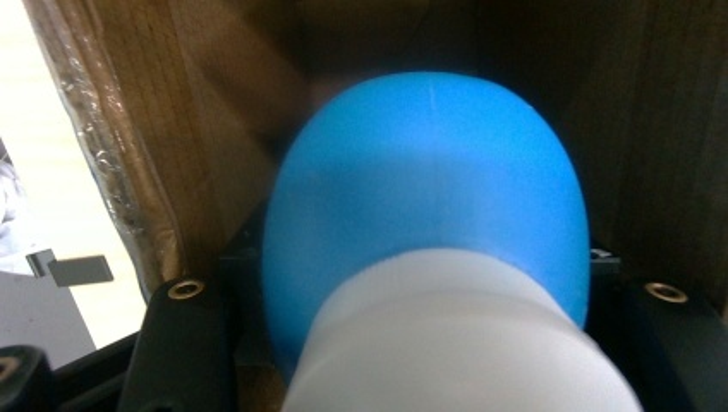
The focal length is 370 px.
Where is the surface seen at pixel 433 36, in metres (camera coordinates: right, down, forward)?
(0.036, -0.089, 0.195)

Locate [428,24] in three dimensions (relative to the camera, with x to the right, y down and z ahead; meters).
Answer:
(0.033, -0.094, 0.193)

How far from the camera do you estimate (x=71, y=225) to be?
257 millimetres

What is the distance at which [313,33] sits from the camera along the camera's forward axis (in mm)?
196

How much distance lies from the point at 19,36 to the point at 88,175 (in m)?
0.085

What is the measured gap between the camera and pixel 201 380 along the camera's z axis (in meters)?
0.062

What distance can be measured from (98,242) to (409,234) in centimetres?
26.9

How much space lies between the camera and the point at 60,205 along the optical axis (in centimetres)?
25.2

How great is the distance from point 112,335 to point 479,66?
32.5 cm

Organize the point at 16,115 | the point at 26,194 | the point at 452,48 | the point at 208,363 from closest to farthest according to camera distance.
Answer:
the point at 208,363
the point at 452,48
the point at 16,115
the point at 26,194

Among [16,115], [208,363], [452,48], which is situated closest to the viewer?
[208,363]

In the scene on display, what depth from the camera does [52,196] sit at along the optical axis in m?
0.250

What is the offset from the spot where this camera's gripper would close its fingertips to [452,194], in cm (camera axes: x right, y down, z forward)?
(0.9, -1.0, -3.5)

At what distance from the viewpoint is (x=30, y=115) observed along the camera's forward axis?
23.2 centimetres

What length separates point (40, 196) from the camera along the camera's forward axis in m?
0.252

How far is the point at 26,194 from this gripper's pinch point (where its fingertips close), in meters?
0.279

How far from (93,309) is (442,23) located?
12.41 inches

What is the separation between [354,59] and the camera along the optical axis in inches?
7.91

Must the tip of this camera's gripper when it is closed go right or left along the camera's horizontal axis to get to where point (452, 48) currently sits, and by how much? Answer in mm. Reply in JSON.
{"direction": "right", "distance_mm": 37}

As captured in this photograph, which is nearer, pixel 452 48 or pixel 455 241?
pixel 455 241

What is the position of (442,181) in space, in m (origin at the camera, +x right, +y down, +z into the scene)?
(0.016, -0.005, 0.079)

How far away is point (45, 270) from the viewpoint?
294mm

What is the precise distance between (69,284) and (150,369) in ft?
0.919

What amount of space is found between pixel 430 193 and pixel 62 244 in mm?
296

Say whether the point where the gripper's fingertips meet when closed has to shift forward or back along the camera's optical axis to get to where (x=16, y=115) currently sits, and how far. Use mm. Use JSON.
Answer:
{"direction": "forward", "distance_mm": 119}

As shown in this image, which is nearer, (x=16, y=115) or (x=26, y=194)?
(x=16, y=115)
